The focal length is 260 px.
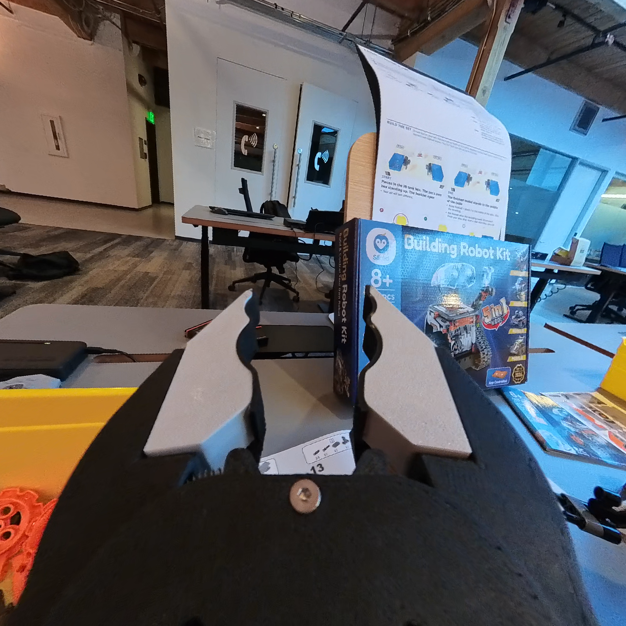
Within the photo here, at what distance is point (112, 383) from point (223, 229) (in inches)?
52.06

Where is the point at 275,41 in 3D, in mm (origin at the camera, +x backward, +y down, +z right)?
(-3448, -3568, -499)

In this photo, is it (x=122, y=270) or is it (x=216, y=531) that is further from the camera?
(x=122, y=270)

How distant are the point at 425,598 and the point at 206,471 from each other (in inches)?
2.01

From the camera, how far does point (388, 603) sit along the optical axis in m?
0.038

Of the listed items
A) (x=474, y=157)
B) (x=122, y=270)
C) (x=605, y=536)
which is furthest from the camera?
(x=122, y=270)

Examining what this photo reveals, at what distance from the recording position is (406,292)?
1.081 ft

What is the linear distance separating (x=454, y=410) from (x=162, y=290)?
262.5 centimetres

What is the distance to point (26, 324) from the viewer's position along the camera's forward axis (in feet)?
1.271

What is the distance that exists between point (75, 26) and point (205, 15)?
3064mm

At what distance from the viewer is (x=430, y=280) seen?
0.343 meters

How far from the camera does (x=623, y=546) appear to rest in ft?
0.772

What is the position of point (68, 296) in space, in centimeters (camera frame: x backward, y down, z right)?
(-193.9, -11.9, -180.7)

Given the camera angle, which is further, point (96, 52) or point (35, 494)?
point (96, 52)

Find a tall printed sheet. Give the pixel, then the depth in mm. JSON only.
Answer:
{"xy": [440, 162], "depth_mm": 430}

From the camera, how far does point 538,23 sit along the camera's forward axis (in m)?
3.399

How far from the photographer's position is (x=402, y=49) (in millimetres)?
3683

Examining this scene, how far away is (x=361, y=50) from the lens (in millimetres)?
446

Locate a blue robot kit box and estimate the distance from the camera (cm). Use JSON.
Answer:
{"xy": [440, 298], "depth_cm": 35.0}
